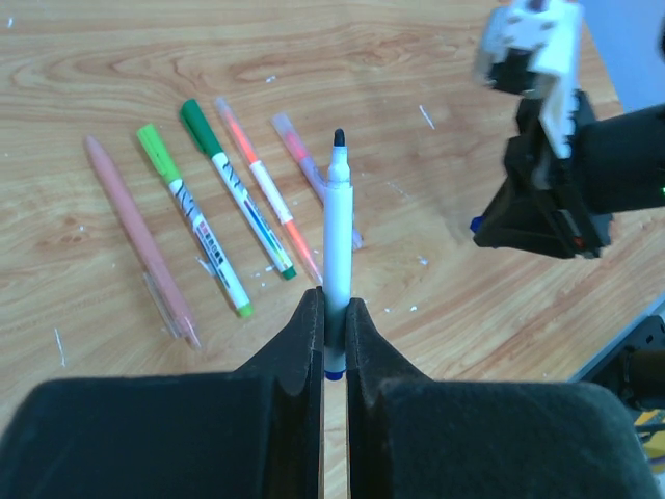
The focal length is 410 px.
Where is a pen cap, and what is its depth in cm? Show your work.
Location: (151, 140)
Opposite edges: (144, 127), (172, 180)
Size in the image = √((172 − 144)² + (180 − 127)²) = 60 px
True size ≈ 3.8 cm
Distance from the camera = focal length × true size / size in the image = 410 × 3.8 / 60 = 26.0 cm
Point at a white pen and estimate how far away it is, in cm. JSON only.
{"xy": [338, 197], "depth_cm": 12.2}
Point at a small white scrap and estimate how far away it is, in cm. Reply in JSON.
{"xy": [63, 363], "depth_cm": 22.3}
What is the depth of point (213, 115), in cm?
29.3
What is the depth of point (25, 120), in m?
0.24
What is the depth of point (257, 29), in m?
0.33
